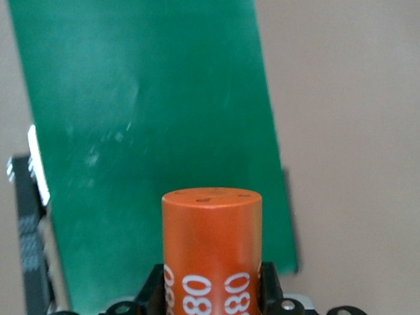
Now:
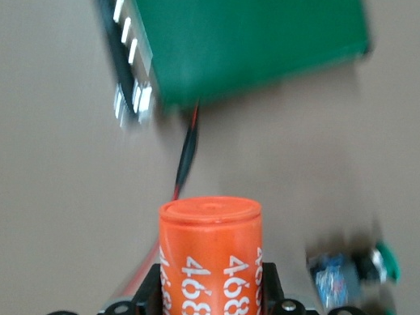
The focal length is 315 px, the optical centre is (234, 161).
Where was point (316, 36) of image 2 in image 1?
hidden
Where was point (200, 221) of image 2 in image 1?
moved
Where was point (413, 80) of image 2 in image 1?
[339, 261]
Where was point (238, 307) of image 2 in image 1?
moved
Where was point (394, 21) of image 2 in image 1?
[324, 207]
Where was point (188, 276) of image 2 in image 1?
moved
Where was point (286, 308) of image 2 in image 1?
on the gripper
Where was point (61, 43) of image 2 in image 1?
out of view
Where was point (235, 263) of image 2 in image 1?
moved
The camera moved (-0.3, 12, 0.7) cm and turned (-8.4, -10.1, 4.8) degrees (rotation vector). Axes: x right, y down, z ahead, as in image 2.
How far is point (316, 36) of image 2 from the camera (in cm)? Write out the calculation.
Same point in image 1: hidden, so can't triangulate
Estimated depth ≈ 21.4 cm
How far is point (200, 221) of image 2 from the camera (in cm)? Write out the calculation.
Same point in image 1: it moved, so can't triangulate
Estimated depth ≈ 12.1 cm
